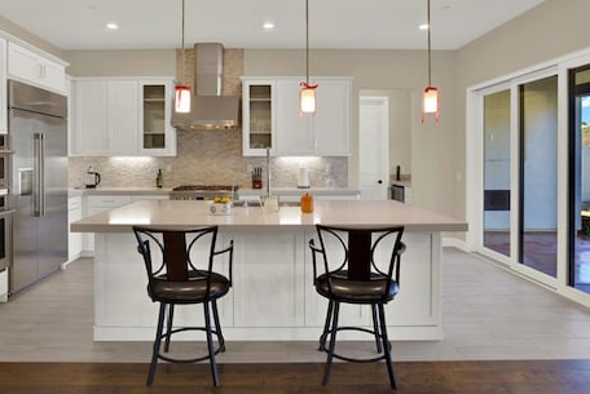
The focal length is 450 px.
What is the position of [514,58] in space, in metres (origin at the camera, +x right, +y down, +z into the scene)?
(2.44, -1.56, 5.12)

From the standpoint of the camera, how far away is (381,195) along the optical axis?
8.65m

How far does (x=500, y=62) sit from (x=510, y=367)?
3.74 m

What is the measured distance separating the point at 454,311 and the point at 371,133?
524 centimetres

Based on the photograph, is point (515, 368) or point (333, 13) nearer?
point (515, 368)

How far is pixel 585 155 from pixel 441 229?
2.28m

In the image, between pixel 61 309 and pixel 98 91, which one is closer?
pixel 61 309

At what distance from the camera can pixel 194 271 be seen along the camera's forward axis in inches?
106

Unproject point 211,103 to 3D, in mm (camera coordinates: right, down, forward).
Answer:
(-1100, -1226, 5808)

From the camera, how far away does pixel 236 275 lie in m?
3.22

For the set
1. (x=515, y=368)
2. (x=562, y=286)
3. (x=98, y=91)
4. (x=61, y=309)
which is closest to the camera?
(x=515, y=368)

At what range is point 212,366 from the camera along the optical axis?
2.66 meters

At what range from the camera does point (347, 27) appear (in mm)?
5344

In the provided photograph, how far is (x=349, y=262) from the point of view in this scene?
2618 mm

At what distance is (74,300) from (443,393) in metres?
3.22

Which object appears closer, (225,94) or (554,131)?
(554,131)

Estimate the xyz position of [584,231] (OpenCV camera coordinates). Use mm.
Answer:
(2692, 315, 4437)

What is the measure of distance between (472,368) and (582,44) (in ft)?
9.82

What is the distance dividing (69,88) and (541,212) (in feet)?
19.6

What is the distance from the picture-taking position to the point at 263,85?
605 centimetres

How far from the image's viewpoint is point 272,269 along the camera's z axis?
3233 millimetres

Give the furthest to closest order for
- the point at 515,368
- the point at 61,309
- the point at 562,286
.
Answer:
the point at 562,286, the point at 61,309, the point at 515,368

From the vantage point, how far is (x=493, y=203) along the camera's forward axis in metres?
6.06
